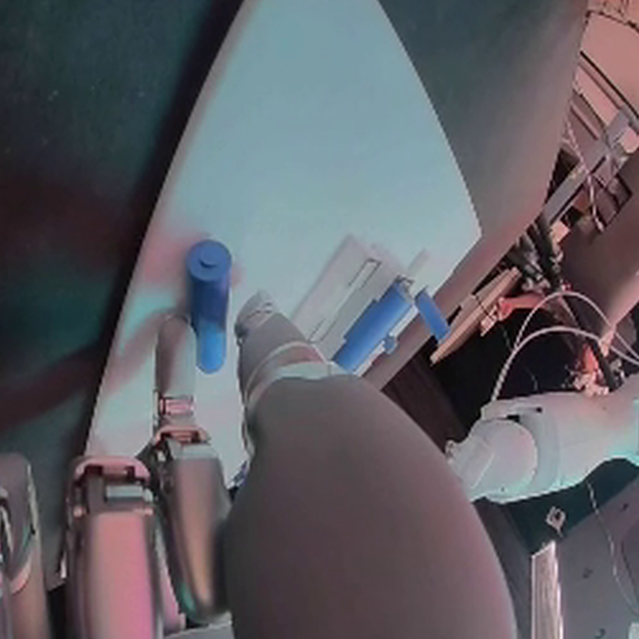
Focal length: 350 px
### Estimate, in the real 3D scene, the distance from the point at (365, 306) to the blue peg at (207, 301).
0.12 meters

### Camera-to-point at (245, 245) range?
0.12 meters

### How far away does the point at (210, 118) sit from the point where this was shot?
0.08 meters

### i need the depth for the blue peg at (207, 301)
0.11 meters

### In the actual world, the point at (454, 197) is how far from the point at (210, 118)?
0.20 meters

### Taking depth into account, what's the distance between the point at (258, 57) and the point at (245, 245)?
0.06 meters

